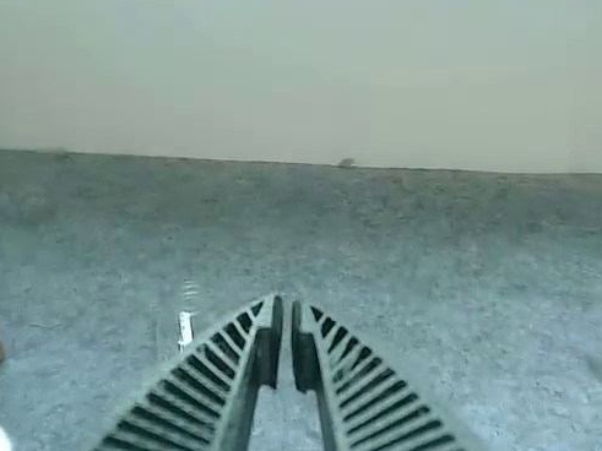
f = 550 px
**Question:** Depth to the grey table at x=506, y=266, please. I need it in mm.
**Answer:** 382 mm

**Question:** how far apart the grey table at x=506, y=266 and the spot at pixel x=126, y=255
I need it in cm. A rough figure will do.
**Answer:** 27 cm

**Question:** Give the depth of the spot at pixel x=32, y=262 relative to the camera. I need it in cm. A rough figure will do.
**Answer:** 40 cm

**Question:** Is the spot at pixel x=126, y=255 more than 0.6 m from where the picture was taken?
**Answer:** no

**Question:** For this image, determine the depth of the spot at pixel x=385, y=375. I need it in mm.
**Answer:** 100 mm

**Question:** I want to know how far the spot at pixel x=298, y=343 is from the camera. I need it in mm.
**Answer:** 117 mm

